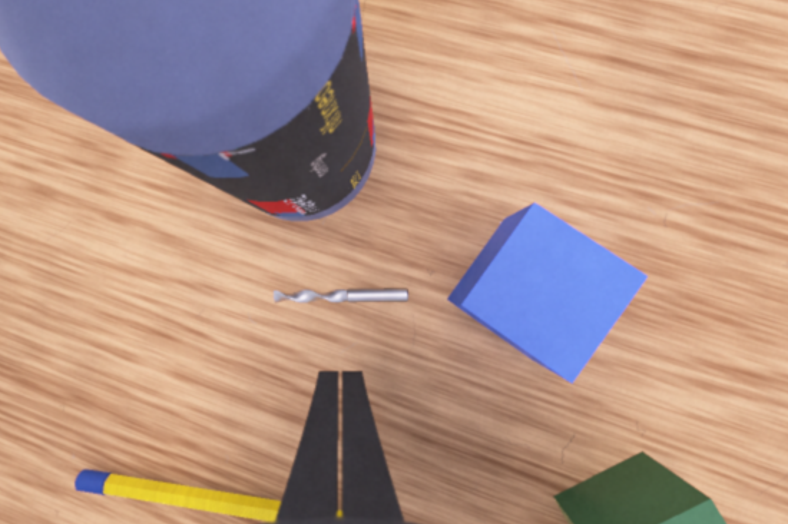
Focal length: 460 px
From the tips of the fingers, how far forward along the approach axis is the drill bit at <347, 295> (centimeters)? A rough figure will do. 7 cm
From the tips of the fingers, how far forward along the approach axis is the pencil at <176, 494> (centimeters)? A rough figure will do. 4 cm
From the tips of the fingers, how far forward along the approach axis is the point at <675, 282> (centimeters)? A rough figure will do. 6 cm
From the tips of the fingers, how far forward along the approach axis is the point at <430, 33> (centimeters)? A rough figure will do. 11 cm
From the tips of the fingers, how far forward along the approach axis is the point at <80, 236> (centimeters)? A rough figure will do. 9 cm
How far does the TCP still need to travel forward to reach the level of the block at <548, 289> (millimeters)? 25 mm
